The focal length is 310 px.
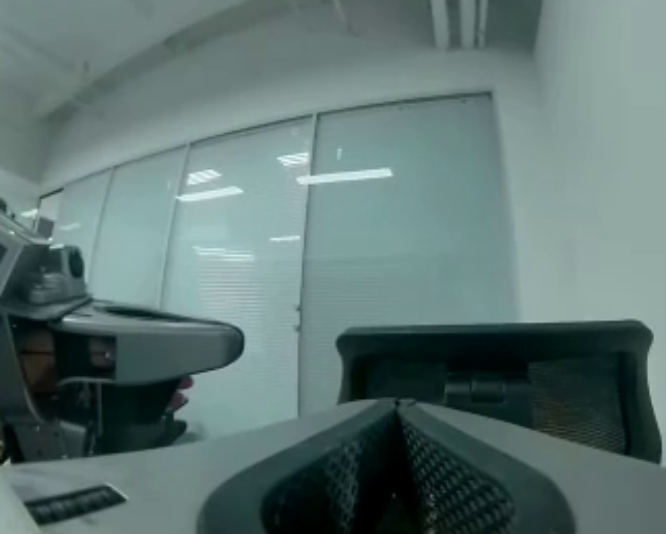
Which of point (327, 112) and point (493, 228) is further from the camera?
point (327, 112)

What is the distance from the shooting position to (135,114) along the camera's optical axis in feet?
8.60

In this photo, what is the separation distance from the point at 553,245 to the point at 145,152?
2.98 m

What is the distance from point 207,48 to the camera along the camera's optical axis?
93.80 inches

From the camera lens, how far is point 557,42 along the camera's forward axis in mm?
957

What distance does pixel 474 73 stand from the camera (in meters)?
1.46

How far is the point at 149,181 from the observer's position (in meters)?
2.34

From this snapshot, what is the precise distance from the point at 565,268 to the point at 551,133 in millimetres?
711

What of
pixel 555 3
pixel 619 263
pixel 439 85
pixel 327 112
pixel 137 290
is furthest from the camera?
pixel 137 290

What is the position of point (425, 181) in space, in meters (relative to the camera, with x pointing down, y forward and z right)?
(-0.437, 1.496, 0.461)

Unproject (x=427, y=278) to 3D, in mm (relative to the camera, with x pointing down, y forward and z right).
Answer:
(58, 1421, 438)

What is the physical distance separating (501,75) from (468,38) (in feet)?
1.01

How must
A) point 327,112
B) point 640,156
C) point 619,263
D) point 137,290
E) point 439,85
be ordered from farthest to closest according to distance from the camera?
point 137,290
point 327,112
point 439,85
point 619,263
point 640,156

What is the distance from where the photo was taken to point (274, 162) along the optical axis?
1.88 m

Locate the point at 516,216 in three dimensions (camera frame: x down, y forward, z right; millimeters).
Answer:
(-229, 1280, 850)

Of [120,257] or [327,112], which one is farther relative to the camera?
[120,257]

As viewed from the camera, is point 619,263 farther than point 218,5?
No

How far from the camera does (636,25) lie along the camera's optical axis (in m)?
0.42

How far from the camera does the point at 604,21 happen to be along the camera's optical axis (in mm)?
558

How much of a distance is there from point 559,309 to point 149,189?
2811 mm

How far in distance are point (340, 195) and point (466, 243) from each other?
2.349 ft

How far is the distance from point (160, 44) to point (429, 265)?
321.2 cm

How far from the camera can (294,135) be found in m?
1.86
